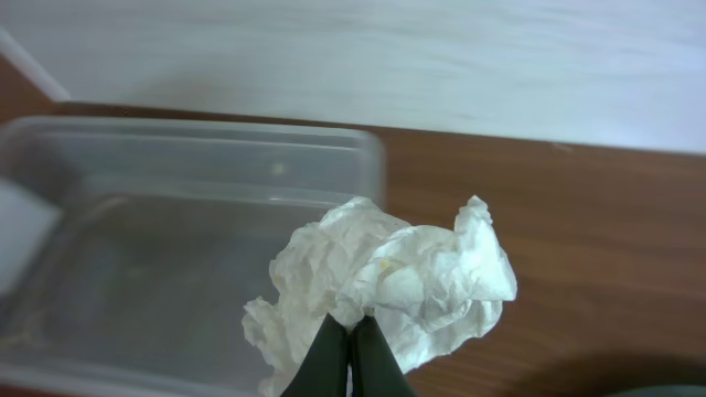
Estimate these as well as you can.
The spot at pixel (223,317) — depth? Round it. 30 cm.
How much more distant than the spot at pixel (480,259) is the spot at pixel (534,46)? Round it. 19 cm.
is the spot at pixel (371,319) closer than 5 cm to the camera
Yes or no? No.
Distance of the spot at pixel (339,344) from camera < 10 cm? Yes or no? Yes.
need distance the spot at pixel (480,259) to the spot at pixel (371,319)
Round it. 4 cm.
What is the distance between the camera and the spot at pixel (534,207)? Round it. 33 cm.
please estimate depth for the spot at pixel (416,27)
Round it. 30 cm.
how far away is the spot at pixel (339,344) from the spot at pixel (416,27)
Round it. 29 cm.
